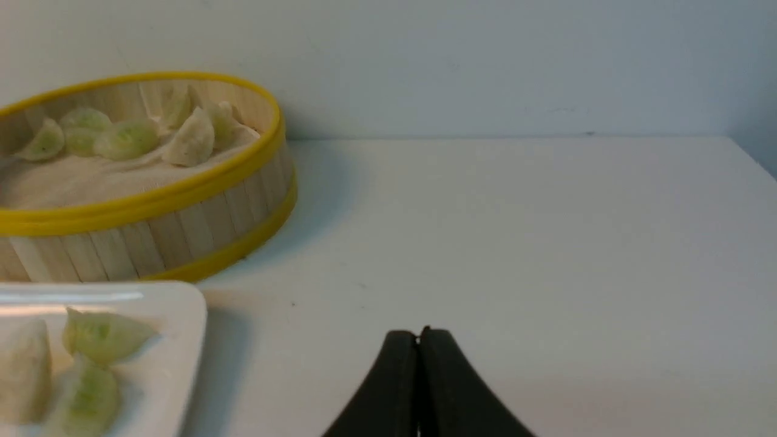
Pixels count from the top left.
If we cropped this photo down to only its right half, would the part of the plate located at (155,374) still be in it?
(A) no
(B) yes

A

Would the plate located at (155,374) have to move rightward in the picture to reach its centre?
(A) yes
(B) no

A

